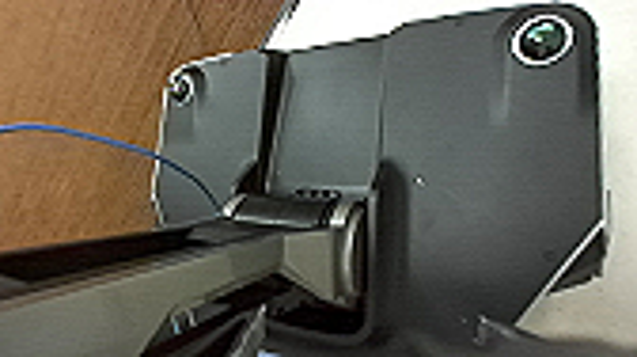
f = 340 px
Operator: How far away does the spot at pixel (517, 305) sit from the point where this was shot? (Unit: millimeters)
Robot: The spot at pixel (517, 305) sits about 353 mm away.
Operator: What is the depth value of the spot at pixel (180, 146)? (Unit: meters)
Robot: I'd estimate 0.605 m.
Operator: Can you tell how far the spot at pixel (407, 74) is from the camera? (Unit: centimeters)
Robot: 43.8 cm from the camera.
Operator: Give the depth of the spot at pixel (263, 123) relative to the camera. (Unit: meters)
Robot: 0.551 m.
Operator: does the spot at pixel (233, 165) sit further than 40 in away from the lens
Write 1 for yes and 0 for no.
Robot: 0
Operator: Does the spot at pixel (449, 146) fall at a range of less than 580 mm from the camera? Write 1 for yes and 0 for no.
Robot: 1
